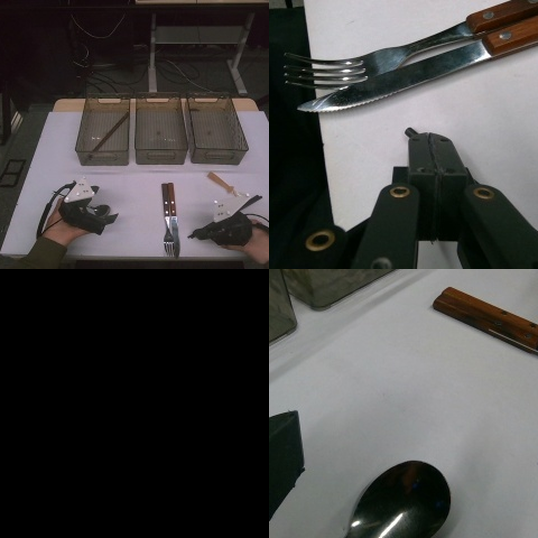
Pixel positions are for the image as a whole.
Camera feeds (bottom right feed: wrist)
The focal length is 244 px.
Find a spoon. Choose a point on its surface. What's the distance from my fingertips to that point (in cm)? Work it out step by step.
Where the fingertips would meet: pixel (419, 419), depth: about 11.4 cm
Spoon: pixel (400, 501), depth: about 11.4 cm
Ahead = object depth - fingertip depth = 11.4 - 11.4 = 0.0 cm
Right of the fingertips: about -0.9 cm
Down from the fingertips: about 3.8 cm
Straight-line distance = sqrt(ahead^2 + right^2 + down^2) = sqrt(0.0^2 + (-0.9)^2 + 3.8^2) = 3.9 cm
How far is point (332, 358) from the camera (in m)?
0.185
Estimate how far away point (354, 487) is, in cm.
12.9
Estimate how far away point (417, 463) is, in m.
0.121
